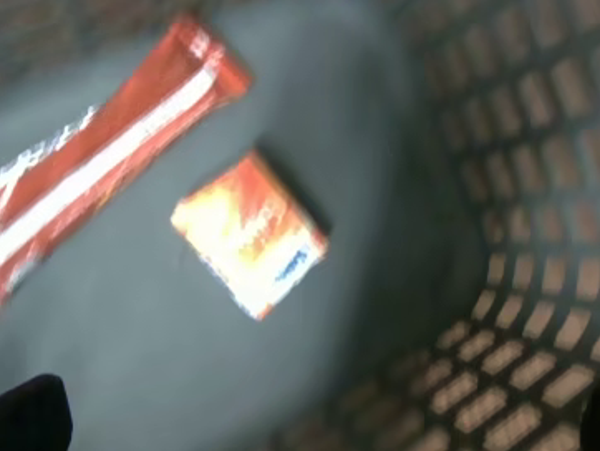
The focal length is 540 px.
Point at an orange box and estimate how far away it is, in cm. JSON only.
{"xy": [246, 226], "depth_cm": 28.8}
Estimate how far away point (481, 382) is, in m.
0.277
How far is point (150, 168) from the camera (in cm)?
29.7
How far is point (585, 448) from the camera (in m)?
0.095
